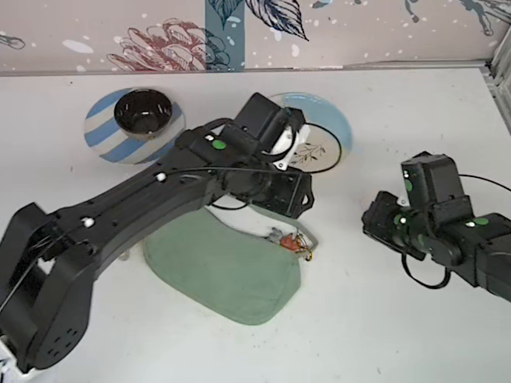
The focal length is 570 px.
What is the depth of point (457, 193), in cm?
68.9
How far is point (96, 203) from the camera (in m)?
0.544
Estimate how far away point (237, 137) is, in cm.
69.4
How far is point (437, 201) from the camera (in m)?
0.684
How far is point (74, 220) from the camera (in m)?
0.517
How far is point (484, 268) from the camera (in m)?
0.602
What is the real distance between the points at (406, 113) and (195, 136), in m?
0.656
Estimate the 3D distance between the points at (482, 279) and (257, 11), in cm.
73.9
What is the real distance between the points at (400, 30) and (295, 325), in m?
0.693
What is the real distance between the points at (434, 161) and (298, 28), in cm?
60.0
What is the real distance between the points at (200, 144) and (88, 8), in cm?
62.4
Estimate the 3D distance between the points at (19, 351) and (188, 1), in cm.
82.0
